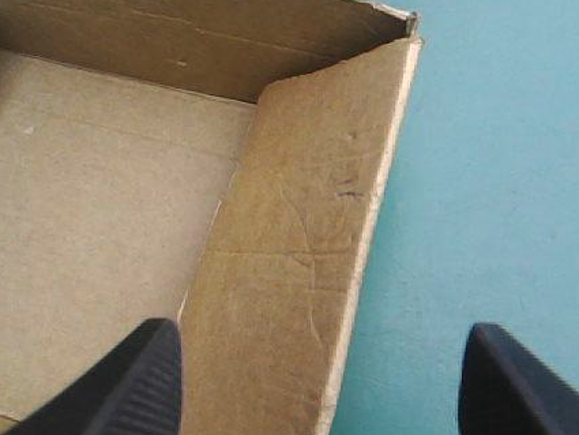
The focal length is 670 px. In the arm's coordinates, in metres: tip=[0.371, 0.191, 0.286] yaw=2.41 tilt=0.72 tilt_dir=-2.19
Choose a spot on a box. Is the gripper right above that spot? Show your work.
Box: at (170, 128)
Going straight down, the gripper lands at: (353, 413)
Error right in the image ≈ -0.087 m
Error up in the image ≈ 0.128 m
Image right, in the arm's axes = (cos(yaw), sin(yaw)) = (cos(2.41), sin(2.41)) = (-0.744, 0.668)
Image up, in the arm's axes = (-sin(yaw), cos(yaw)) = (-0.668, -0.744)
Move = error right × image right + error up × image up = -0.087 × (-0.744, 0.668) + 0.128 × (-0.668, -0.744) = (-0.021, -0.153) m
Goal = tip + move = (0.371, 0.191) + (-0.021, -0.153) = (0.350, 0.038) m
Length of the move = √((-0.021)² + (-0.153)²) = 0.154 m
Lined up (within 0.02 m)? 0.154 ≥ 0.02, so no
